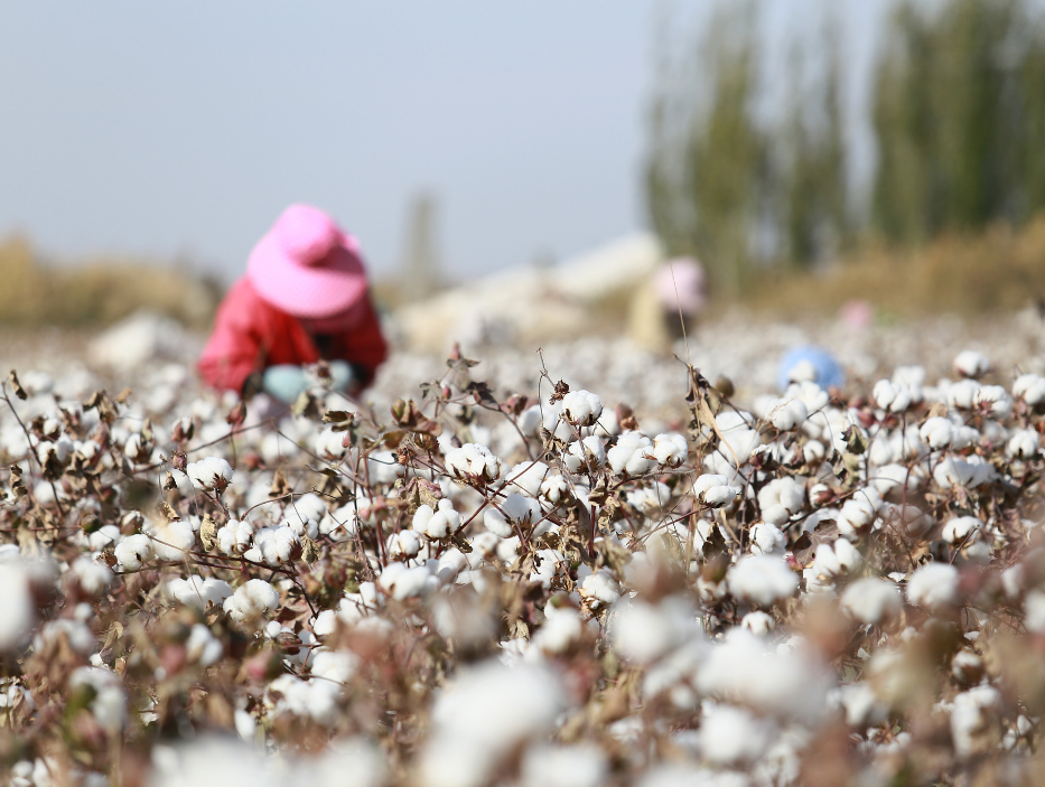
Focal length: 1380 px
> What's the distance between the surface at <576, 534> and the red jacket at <280, 342>? No need to be exact.
Looks like 1.9 m.
> I need the actual distance from the surface at <327, 666> to the surface at <305, 343>, not the on-screen one. No need to be exact.
approx 2.1 m
> Which is closest to the camera between the surface at <286, 380> and the surface at <576, 534>?
It's the surface at <576, 534>.
> Say the depth of the surface at <305, 343>. No need to be exact.
Around 4.2 m.
> Are the camera and the red jacket separated by more than 3 m?
yes
> How far away does the surface at <327, 666> sit from the point where this was shot? No need to be exact.
Estimated at 2.2 m.
